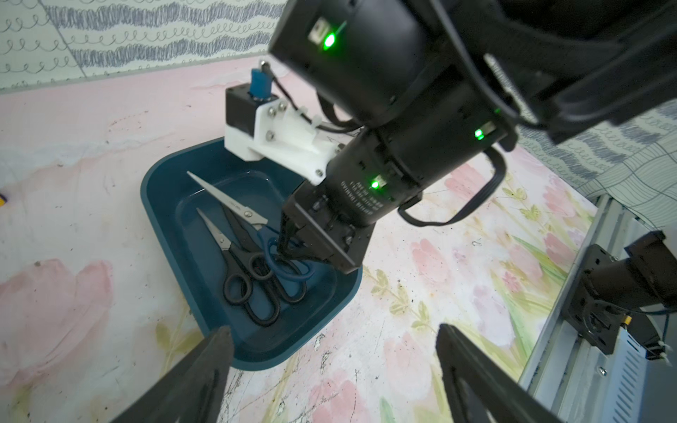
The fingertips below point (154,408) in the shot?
No.
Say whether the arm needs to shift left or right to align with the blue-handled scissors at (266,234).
Left.
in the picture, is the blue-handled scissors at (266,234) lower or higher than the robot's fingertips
Higher.
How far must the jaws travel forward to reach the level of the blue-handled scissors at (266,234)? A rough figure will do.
20 centimeters.
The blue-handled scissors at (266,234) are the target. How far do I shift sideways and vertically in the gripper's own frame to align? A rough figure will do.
9 centimeters to the left; 9 centimeters down.
